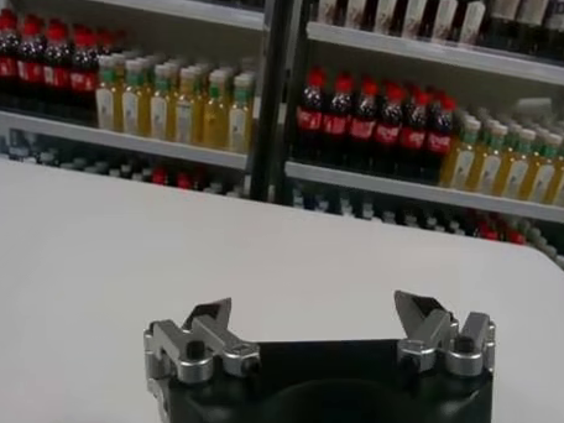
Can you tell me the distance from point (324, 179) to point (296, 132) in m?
0.148

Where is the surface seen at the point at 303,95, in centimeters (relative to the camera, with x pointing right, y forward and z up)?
(5.7, 106.2, 29.8)

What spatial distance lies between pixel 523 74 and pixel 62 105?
121.2cm

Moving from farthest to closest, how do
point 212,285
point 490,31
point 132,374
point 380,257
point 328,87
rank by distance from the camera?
point 328,87
point 490,31
point 380,257
point 212,285
point 132,374

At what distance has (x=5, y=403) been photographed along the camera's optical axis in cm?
26.8

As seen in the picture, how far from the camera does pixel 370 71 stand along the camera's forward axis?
129.4 cm

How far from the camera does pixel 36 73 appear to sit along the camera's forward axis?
111.8cm

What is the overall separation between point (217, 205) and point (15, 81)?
883 mm

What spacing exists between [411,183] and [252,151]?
0.431 meters

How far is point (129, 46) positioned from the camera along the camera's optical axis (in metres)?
1.366

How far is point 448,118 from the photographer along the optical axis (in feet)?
3.459

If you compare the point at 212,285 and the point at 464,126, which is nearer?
the point at 212,285

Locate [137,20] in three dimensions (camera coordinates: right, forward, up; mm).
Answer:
(-458, 1338, 609)

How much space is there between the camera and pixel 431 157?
1.094m

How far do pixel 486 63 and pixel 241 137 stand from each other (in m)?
0.649

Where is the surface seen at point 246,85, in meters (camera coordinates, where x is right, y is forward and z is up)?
(-0.091, 1.086, 0.329)

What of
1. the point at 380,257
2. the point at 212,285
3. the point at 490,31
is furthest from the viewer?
the point at 490,31

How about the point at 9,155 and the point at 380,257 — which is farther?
the point at 9,155

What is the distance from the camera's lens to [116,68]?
1113 mm

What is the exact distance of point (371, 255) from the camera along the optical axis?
1.731 ft

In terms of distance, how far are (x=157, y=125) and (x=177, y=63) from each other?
7.58 inches

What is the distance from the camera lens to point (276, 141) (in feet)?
3.319

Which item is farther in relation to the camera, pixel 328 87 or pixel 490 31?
pixel 328 87
